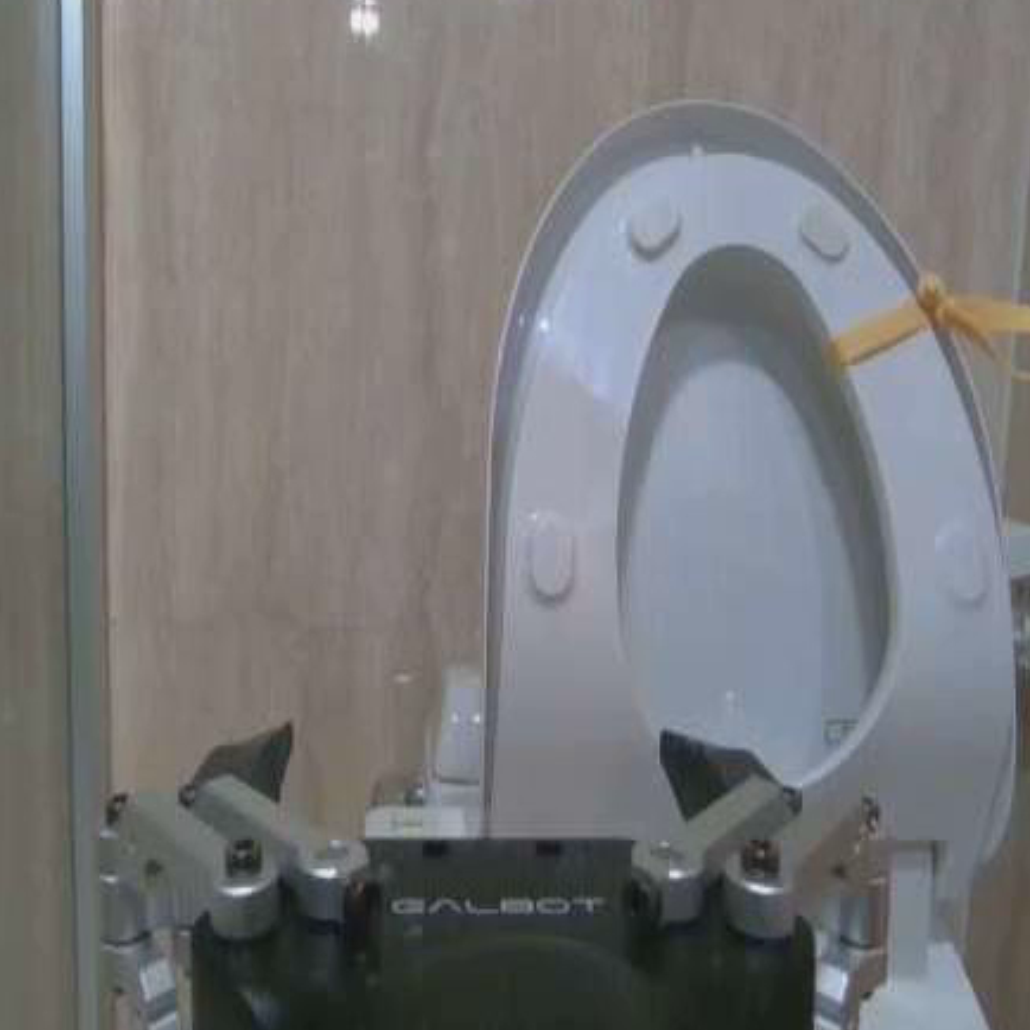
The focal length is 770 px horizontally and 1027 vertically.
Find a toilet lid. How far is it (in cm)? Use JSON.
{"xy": [744, 535], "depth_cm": 59.4}
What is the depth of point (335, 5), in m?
0.82
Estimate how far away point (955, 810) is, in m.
0.54
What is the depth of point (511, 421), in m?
0.54
